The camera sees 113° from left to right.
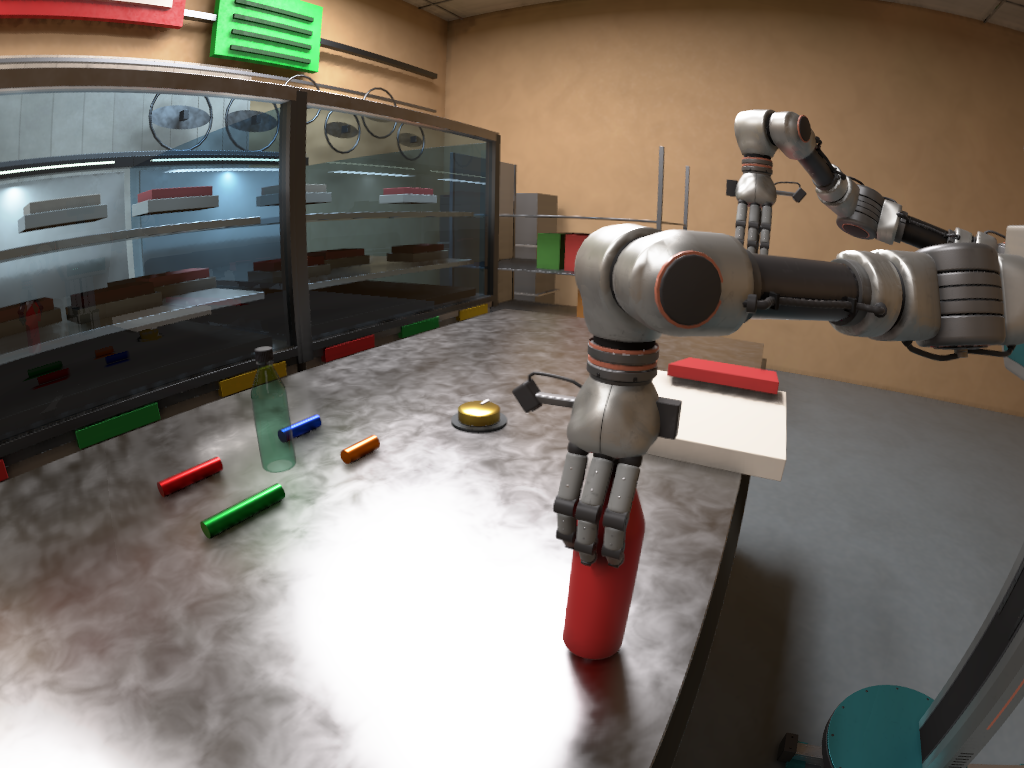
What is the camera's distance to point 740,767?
1066 mm

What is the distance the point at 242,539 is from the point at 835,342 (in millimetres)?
5290

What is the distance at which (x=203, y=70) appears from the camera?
295.5 centimetres

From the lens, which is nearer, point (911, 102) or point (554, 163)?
point (911, 102)

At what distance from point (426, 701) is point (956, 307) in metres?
0.615

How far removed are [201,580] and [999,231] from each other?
604.7cm

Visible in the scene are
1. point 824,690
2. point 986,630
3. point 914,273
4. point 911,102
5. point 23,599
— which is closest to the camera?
point 914,273

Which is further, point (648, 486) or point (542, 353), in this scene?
point (542, 353)

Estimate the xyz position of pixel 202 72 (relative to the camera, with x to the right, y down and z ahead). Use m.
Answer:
(-2.384, -2.399, 3.007)

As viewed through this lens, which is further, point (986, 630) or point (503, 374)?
point (503, 374)

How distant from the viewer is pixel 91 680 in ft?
1.198

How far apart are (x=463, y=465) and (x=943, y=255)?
2.592 feet

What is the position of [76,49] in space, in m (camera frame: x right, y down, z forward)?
(-2.957, -2.271, 2.112)

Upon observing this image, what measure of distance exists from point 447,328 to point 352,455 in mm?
1171

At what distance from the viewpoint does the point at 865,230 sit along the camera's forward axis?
0.898 meters

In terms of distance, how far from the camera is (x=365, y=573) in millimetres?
618

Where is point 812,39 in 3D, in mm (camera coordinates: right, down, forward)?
(2937, -3367, 3704)

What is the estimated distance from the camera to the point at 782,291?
1.104ft

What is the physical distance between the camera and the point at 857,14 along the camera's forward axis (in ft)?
11.071

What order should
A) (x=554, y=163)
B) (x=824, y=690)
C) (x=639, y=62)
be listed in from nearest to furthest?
(x=824, y=690) → (x=639, y=62) → (x=554, y=163)

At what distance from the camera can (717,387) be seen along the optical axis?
123.0 centimetres

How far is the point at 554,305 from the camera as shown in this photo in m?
4.643

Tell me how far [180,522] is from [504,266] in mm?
3460
